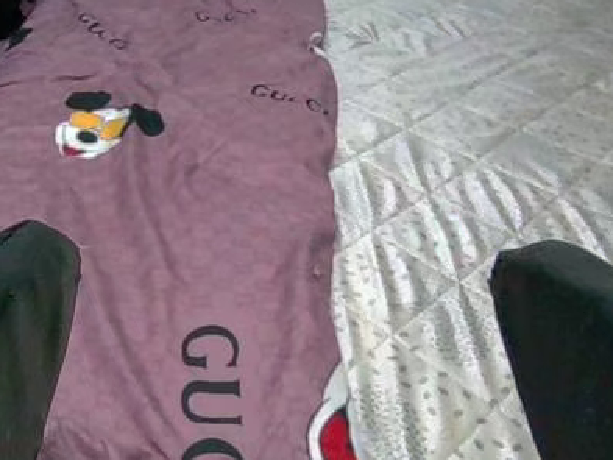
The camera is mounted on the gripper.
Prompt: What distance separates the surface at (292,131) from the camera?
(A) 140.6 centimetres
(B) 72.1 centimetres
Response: (B)

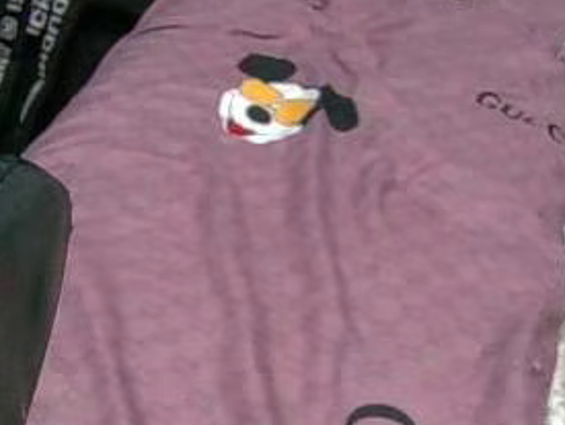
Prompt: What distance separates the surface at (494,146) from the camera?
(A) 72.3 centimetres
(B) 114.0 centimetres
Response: (A)

